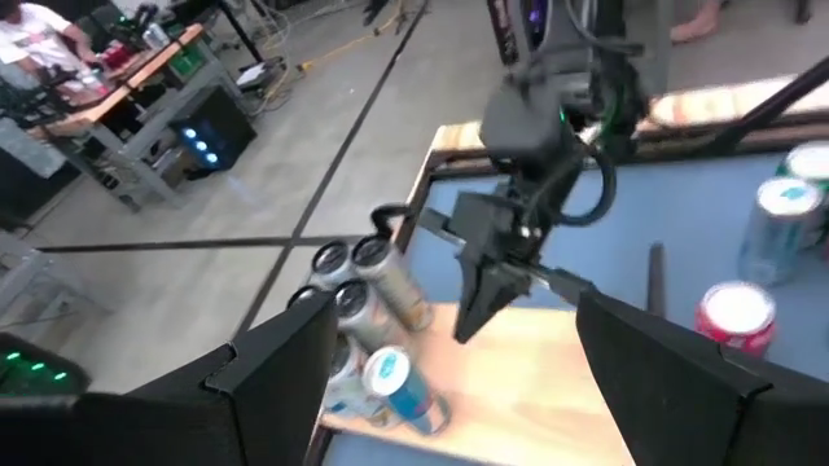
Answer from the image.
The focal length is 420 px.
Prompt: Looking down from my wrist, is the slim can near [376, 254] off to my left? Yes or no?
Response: Yes.

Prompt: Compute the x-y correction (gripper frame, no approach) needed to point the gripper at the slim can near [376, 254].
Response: The gripper should go 6.3 centimetres to the left and 14.3 centimetres down.

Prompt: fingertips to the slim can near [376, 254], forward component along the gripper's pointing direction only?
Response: It's 38.7 centimetres.

